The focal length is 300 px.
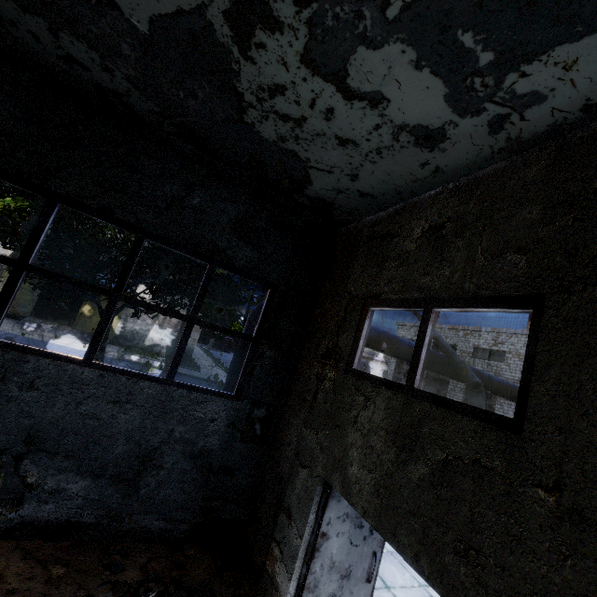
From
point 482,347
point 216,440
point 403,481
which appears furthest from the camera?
point 482,347

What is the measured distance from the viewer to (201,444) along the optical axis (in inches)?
219

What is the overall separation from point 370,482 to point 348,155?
15.0 ft

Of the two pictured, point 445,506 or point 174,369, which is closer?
point 445,506

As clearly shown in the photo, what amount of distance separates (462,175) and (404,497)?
165 inches

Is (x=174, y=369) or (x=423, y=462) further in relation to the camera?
(x=174, y=369)

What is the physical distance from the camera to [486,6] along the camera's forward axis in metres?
2.38

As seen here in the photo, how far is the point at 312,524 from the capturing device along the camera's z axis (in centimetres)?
452

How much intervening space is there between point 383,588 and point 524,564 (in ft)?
17.8

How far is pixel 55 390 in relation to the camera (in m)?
4.66

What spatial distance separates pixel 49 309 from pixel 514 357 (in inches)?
1742

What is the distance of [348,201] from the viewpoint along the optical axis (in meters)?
5.76

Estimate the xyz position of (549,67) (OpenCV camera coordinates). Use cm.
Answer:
(222, -204, 264)

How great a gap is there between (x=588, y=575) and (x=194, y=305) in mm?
5584

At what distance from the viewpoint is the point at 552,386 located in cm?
252

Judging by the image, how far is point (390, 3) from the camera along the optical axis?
2.55 m

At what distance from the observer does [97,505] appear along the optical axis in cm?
485

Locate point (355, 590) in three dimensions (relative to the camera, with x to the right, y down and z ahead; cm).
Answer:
(88, 447, 457)

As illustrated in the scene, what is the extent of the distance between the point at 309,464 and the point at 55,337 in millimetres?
21823

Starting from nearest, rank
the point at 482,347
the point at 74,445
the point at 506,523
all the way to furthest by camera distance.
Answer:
1. the point at 506,523
2. the point at 74,445
3. the point at 482,347

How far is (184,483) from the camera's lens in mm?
5426

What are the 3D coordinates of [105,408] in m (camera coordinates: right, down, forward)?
(-3.18, 1.81, 4.93)

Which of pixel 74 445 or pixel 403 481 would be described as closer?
pixel 403 481
